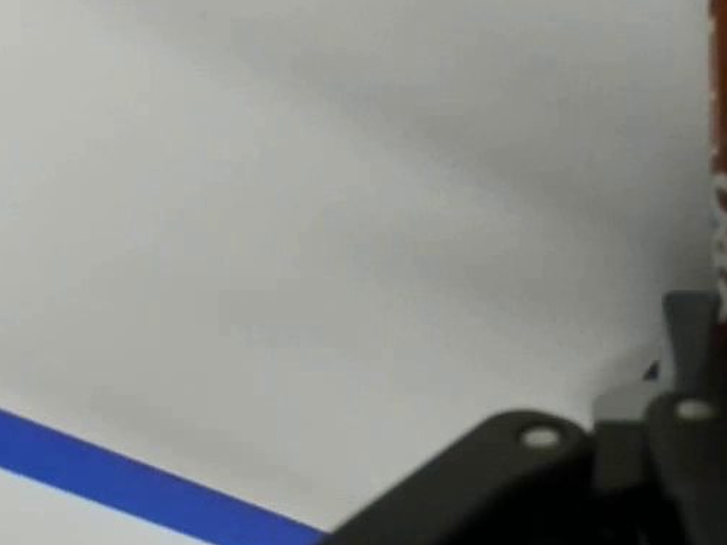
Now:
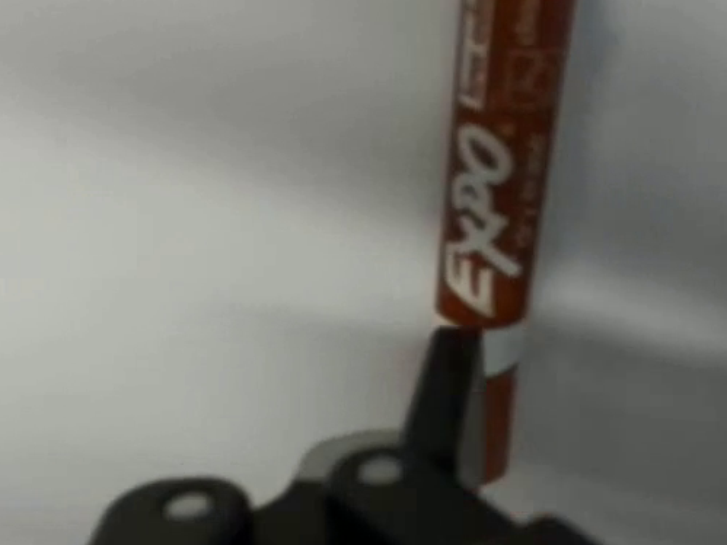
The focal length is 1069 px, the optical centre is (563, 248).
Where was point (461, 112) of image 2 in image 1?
moved
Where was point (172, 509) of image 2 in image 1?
on the gripper
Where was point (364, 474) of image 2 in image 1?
on the gripper
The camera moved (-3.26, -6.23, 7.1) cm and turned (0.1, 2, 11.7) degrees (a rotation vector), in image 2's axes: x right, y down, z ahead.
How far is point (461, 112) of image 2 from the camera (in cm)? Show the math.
Same point in image 1: it moved, so can't triangulate
Estimated depth ≈ 16.7 cm
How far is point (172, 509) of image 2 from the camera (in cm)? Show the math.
Same point in image 1: it moves with the camera, so can't triangulate
Estimated depth ≈ 10.5 cm
